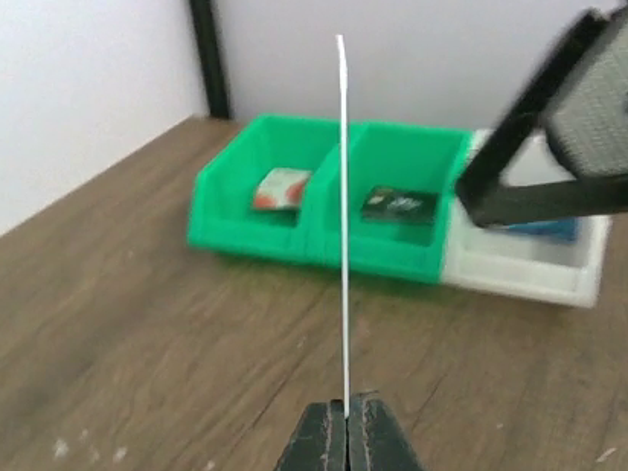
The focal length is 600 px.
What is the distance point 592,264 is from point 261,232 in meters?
0.282

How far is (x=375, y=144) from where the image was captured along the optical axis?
24.84 inches

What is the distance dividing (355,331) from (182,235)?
0.238 m

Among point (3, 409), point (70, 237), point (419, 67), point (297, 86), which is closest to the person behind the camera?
point (3, 409)

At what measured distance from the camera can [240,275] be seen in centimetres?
57.2

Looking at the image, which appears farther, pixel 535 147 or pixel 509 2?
pixel 509 2

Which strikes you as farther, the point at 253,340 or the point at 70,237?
the point at 70,237

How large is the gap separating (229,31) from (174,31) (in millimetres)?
78

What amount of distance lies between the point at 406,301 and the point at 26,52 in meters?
0.480

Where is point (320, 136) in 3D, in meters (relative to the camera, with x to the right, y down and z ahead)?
(0.008, -0.109, 0.658)

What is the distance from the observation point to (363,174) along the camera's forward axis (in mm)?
642

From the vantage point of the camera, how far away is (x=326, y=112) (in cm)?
83.8

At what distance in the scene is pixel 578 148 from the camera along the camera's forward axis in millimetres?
107

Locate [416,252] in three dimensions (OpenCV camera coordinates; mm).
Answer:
(87, 14, 500)

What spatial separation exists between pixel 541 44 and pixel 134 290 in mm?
500

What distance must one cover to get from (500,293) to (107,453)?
1.073ft

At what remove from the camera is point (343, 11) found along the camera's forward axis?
74.5 centimetres

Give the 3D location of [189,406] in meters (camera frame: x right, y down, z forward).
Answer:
(-0.091, 0.126, 0.449)

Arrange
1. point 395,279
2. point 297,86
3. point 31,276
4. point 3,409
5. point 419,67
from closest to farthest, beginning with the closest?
1. point 3,409
2. point 395,279
3. point 31,276
4. point 419,67
5. point 297,86

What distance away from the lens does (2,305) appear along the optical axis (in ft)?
1.865

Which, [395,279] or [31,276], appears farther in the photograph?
[31,276]

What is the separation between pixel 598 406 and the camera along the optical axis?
408 mm

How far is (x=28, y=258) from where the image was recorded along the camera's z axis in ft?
2.064
